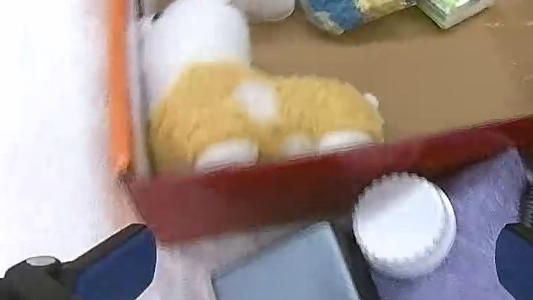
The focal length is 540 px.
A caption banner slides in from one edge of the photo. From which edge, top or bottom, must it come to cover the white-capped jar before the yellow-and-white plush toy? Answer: bottom
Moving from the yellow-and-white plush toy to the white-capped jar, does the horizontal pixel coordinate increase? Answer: yes
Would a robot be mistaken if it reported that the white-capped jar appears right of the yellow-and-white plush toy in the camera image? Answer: no
